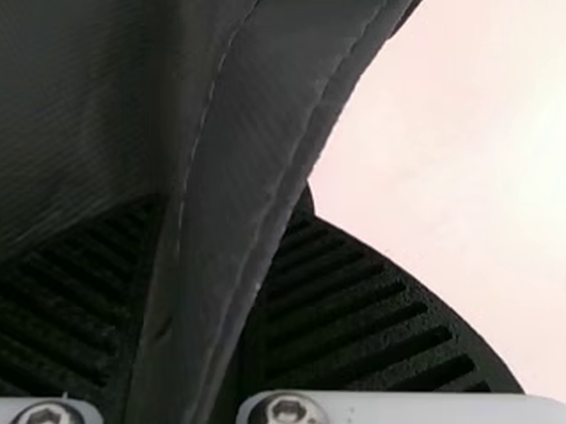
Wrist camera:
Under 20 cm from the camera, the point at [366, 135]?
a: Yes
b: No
b
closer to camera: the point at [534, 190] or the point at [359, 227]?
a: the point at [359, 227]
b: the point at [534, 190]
a
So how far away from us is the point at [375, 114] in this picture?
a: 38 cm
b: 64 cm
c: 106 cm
a
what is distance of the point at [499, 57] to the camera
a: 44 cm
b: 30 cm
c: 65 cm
a
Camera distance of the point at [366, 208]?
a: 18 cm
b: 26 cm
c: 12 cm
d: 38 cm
d
